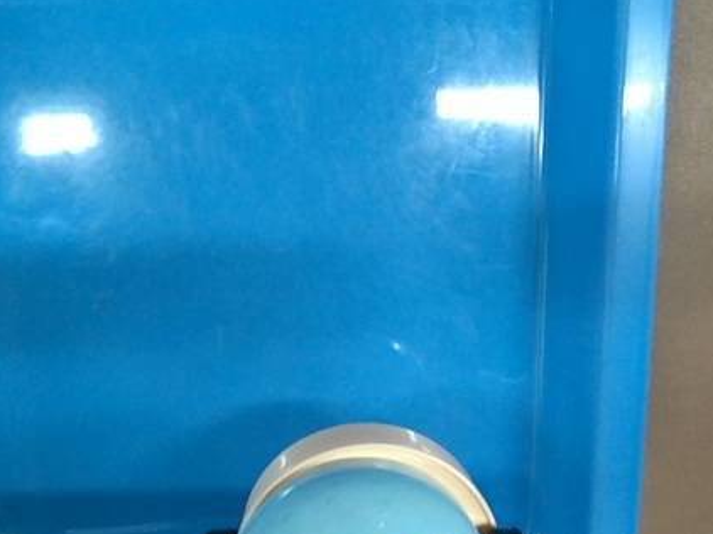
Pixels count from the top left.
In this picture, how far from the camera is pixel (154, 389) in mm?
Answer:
around 201 mm
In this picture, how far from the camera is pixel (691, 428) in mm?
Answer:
around 204 mm
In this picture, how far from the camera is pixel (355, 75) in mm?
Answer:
around 188 mm
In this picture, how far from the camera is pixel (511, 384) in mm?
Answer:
around 197 mm
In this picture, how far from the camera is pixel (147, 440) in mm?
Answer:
around 203 mm
